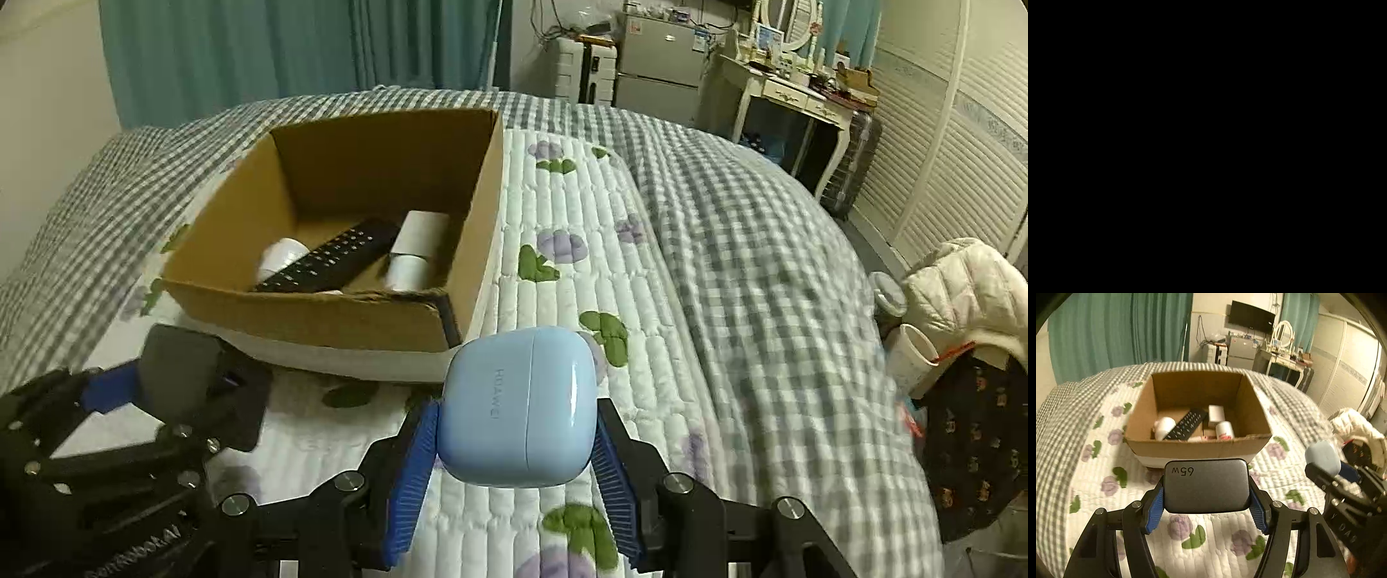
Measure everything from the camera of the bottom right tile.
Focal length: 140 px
Q1. Let me know the depth of the red-and-white bottle at [1224, 430]. In mm, please.
A1. 261 millimetres

Q2. Say which is nearer to the lens: the open cardboard box at [1198, 446] or the black remote at [1186, 424].
A2. the open cardboard box

Q3. Quick one: depth of the white adapter at [1216, 413] (mm)?
A3. 317 millimetres

Q4. Please report the distance between the lens and the white bottle at [1164, 429]. In mm, please.
A4. 258 millimetres

Q5. Quick one: depth of the surface at [1212, 327] (mm)?
A5. 1486 millimetres

Q6. From where this photo was taken, how far away is the surface at [1272, 342] (mm)?
A6. 1524 millimetres

Q7. The surface at [1218, 428]: more than 200 millimetres from the lens or not?
A7. yes

